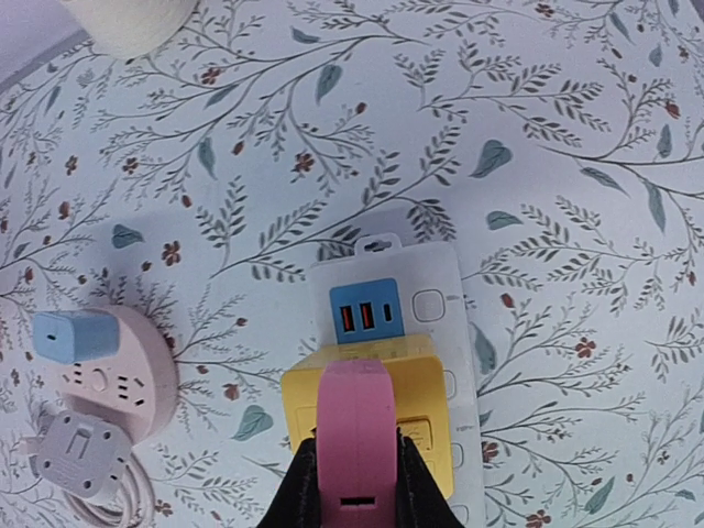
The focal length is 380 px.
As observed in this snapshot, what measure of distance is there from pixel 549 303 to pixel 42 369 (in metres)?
0.40

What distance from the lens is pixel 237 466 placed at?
22.1 cm

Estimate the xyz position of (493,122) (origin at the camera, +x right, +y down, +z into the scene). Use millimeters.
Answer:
(89, -89, 217)

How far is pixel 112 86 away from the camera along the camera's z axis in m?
0.25

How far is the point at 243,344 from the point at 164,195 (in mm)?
118

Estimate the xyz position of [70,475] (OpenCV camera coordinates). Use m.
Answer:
(-0.179, 0.135, 0.164)

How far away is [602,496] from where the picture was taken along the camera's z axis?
19.2cm

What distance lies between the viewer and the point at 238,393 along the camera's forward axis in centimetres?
22.4

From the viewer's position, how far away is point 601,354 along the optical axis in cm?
20.1

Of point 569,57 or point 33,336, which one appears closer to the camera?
point 33,336

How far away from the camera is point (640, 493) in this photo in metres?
0.19

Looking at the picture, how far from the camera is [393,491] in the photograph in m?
0.08

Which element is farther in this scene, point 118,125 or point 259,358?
point 118,125

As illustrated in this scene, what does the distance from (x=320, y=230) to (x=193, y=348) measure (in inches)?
4.53

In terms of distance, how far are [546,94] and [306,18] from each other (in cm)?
18.0

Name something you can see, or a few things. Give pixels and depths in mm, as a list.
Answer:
- pink plug (354, 440): 79 mm
- yellow socket cube (424, 380): 128 mm
- white power strip (440, 276): 189 mm

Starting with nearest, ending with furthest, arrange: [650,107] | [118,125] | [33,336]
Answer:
[33,336], [650,107], [118,125]

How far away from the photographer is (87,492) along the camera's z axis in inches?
6.18
